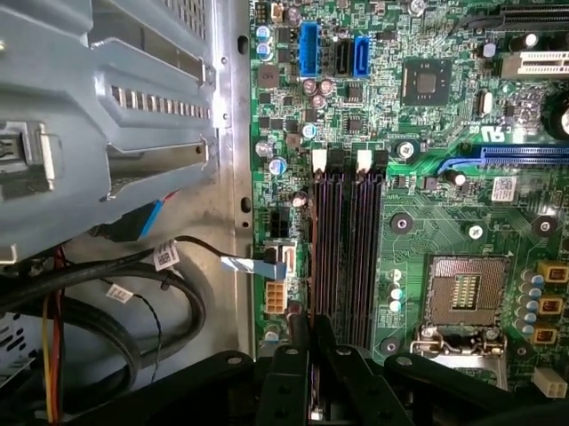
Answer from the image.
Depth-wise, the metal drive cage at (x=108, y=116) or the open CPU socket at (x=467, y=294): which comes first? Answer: metal drive cage
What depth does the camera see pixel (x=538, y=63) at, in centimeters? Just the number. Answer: 15.5
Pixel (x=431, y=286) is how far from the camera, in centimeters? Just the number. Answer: 19.5
